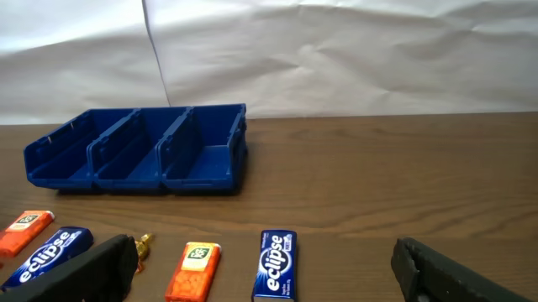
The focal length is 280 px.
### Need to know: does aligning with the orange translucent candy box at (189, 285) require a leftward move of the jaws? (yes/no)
yes

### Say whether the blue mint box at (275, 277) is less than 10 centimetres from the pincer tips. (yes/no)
no

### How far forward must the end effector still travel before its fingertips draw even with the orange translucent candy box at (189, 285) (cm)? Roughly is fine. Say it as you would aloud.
nine centimetres

